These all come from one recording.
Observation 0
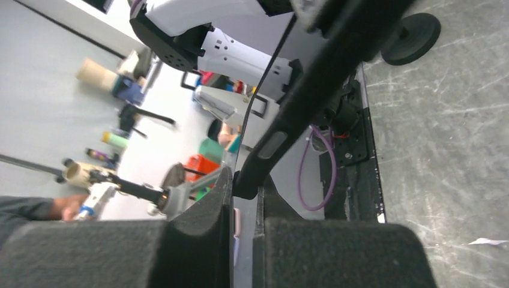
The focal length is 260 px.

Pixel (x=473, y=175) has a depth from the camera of 34.6 centimeters.
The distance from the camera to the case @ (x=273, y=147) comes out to 9.1 centimeters.
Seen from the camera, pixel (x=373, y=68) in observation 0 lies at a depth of 56.4 centimeters.
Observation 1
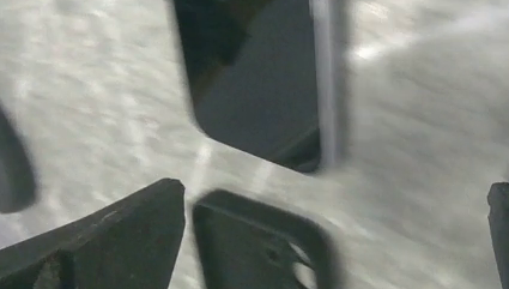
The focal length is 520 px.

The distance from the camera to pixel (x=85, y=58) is 27.2 centimeters.
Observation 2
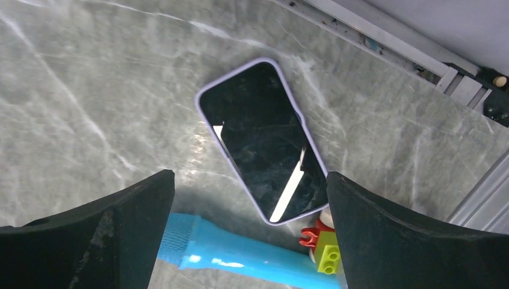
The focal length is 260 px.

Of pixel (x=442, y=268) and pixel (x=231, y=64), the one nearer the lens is pixel (x=442, y=268).
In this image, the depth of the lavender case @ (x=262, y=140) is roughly 22.8 centimeters.
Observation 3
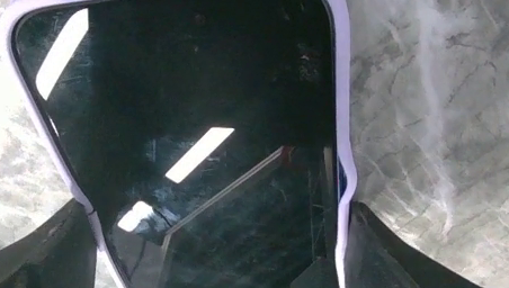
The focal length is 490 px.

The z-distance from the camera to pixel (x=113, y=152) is 12.3 centimeters.
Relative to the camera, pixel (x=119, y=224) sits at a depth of 14.0 centimeters.
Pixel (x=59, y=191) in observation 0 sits 214.8 centimeters from the camera.
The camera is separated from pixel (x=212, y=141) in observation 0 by 276.9 centimeters.
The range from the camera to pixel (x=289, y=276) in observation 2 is 25.4 centimeters.
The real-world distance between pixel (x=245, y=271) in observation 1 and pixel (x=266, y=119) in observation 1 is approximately 9.4 centimeters.
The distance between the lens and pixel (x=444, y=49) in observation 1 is 14.1 centimeters.
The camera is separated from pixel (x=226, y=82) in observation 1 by 20.3 centimeters.
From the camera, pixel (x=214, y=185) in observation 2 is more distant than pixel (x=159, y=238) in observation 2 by 12.6 centimeters.
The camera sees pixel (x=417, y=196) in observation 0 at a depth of 39.2 centimeters.
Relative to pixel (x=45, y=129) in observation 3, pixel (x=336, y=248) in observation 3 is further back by 2.6 centimeters.
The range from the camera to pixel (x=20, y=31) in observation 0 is 246.2 centimeters.
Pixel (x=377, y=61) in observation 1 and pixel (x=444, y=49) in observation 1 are 2.3 centimeters apart.
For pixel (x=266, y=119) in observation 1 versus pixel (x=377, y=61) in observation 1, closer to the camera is pixel (x=377, y=61) in observation 1.
